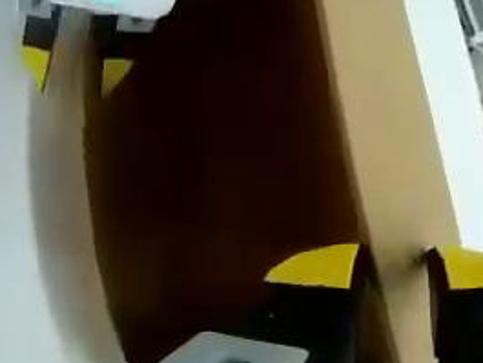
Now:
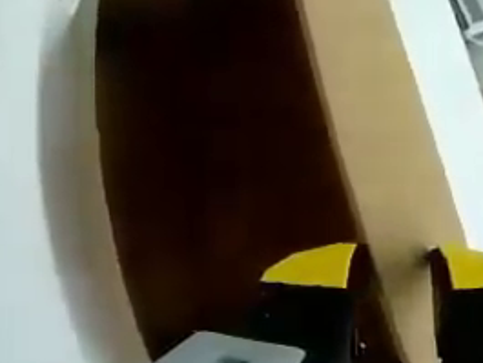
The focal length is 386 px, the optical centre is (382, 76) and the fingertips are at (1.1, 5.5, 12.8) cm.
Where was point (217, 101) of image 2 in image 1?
[210, 88]
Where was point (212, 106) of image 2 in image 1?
[204, 93]
